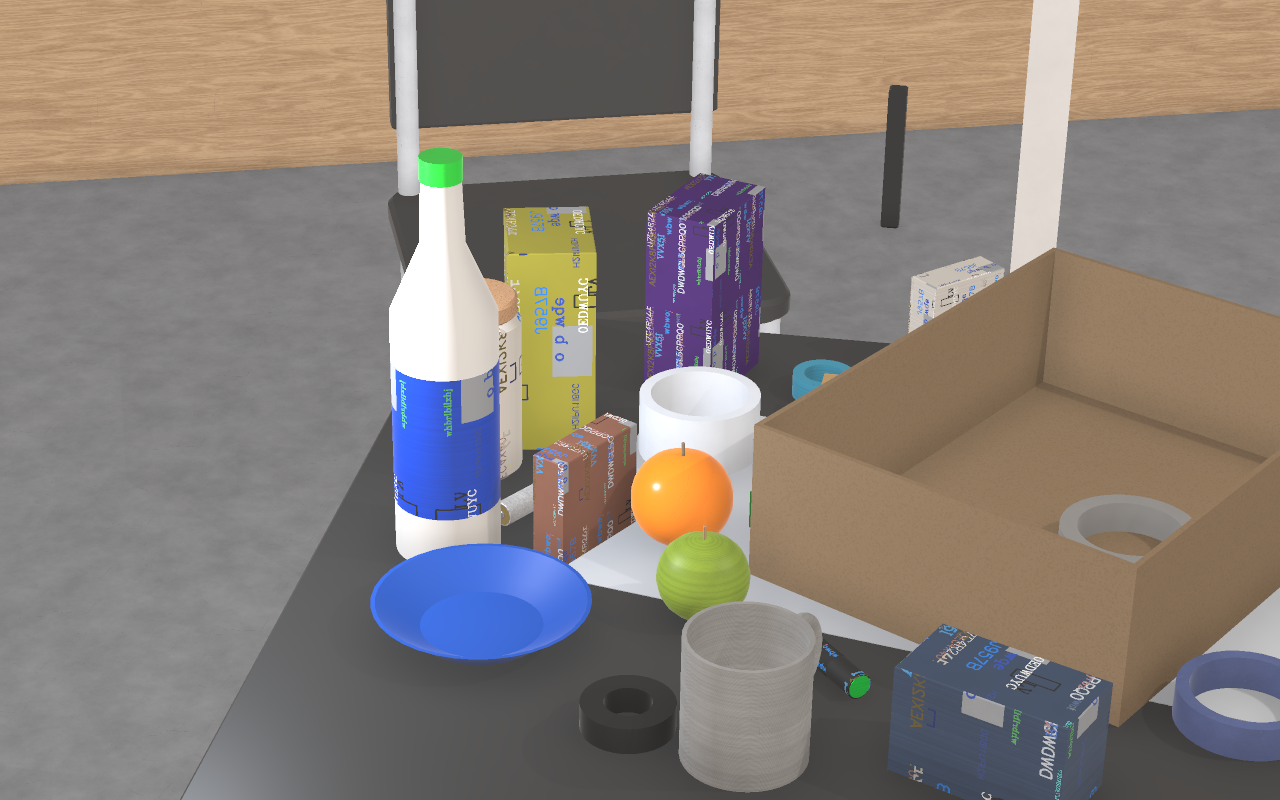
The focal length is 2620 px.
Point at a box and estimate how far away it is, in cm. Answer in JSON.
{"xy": [996, 721], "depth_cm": 159.4}
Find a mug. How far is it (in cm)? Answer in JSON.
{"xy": [747, 707], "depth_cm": 160.8}
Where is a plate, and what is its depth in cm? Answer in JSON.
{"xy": [481, 602], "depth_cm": 182.4}
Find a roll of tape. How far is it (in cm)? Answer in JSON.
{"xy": [700, 414], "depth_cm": 206.7}
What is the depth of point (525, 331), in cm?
198.5
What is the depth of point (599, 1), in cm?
328.2
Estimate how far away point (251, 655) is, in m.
3.22
